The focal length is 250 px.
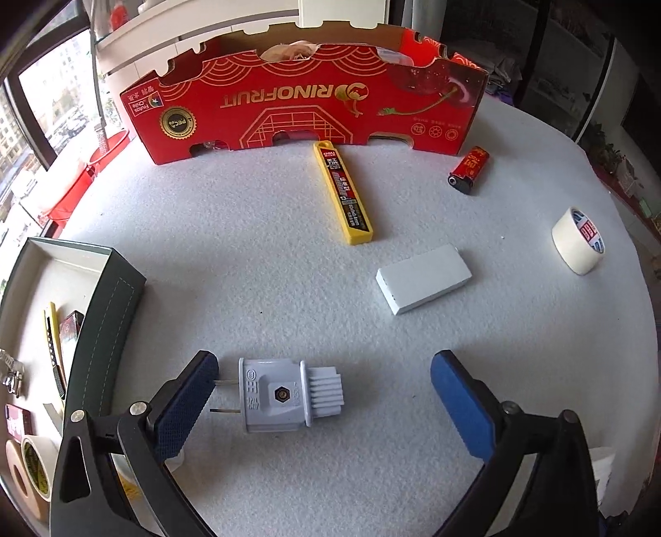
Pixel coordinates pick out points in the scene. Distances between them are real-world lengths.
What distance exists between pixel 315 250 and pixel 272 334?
0.052 m

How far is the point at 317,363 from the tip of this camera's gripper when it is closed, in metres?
0.019

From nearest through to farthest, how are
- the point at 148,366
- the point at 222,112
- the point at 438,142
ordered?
the point at 148,366, the point at 222,112, the point at 438,142

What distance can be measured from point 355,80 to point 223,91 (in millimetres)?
94

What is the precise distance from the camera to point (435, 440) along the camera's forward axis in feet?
0.305

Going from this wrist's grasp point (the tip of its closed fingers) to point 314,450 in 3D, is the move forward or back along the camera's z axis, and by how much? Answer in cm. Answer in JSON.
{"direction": "back", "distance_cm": 3.7}

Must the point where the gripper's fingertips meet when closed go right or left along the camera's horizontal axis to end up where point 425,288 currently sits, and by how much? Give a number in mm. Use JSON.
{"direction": "right", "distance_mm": 50}

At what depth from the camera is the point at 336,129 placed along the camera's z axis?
0.173 metres

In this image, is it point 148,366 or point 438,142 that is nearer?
point 148,366

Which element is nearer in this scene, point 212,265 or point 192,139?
point 212,265

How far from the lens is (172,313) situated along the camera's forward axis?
0.405ft

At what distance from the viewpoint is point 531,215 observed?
156 mm

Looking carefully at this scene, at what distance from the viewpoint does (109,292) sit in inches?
3.85

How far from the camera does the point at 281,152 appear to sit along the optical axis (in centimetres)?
18.4

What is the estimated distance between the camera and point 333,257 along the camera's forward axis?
0.138 meters

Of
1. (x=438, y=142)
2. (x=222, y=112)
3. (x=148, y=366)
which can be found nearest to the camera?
(x=148, y=366)

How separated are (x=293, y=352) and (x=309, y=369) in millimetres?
16

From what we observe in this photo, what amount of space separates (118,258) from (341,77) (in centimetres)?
17.7

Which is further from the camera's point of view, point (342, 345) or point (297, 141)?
point (297, 141)

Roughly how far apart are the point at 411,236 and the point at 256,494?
0.162m

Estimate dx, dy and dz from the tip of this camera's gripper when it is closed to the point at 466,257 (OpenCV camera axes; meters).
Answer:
(0.086, -0.049, 0.006)

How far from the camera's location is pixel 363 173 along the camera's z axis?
0.170m

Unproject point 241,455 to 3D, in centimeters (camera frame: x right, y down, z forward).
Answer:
(-3.8, 7.9, 9.2)

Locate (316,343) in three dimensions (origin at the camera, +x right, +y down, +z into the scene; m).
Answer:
(-0.004, 0.029, 0.117)

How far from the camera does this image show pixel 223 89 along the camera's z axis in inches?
5.23

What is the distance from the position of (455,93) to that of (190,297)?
0.225 m

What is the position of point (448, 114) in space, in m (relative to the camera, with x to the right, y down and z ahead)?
(0.096, -0.130, 0.148)
